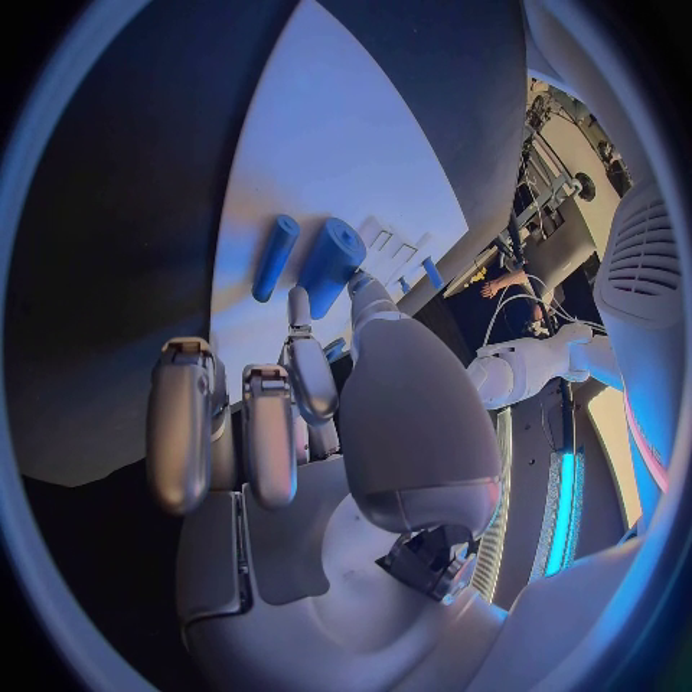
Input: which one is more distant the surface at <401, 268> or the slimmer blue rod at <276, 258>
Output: surface at <401, 268>
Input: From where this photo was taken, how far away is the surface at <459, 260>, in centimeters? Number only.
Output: 46.4
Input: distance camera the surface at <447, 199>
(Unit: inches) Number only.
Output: 6.8
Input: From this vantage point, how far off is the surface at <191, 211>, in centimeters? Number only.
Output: 6.5
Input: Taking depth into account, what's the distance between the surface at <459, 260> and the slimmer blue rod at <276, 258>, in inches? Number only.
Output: 21.2
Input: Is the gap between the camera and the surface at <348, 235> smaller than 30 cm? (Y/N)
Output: Y.
